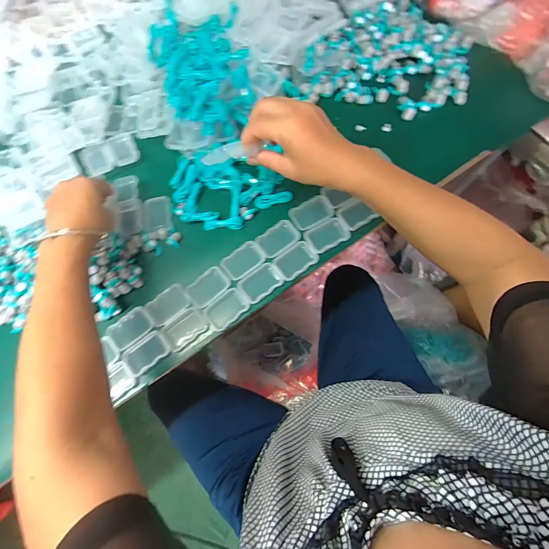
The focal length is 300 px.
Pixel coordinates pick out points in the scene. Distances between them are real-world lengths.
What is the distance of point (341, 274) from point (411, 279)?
54.0 cm

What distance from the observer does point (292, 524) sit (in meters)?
0.250

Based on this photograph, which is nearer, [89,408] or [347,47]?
[89,408]

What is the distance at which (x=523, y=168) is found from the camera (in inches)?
25.10

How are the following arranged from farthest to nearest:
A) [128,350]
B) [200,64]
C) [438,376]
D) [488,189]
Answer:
[438,376]
[488,189]
[200,64]
[128,350]

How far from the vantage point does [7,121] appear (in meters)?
0.475

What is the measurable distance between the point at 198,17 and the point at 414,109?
14.99 inches

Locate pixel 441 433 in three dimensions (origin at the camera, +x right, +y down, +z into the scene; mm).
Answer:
(153, 147, 283)

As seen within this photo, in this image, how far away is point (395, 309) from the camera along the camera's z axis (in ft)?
3.335

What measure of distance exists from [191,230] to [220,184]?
80 mm

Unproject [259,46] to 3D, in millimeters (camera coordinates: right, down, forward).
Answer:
(-24, -352, 480)

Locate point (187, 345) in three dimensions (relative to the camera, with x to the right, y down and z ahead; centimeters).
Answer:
(-11.3, 9.3, 38.9)

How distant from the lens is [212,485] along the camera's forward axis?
0.490 metres

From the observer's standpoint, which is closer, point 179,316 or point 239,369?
point 179,316

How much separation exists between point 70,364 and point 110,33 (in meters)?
0.586

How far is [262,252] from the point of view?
416 millimetres

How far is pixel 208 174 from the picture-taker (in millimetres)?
452

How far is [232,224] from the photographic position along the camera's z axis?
42.8 centimetres

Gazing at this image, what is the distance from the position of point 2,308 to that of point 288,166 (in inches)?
16.39

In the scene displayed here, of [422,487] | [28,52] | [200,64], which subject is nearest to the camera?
[422,487]

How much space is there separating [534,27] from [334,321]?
57.4 cm

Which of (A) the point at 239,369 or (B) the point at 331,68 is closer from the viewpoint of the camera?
(B) the point at 331,68

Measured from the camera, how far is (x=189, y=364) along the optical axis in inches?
40.18
